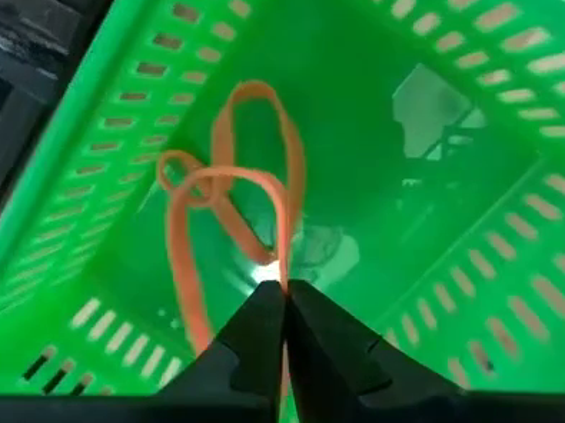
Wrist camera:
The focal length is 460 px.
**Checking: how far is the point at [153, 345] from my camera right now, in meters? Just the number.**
0.159

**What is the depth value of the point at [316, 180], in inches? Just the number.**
5.6

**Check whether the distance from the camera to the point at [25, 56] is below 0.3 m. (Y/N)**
Y.

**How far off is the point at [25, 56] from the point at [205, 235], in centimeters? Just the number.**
7.2

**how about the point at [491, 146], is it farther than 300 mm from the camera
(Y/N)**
N.

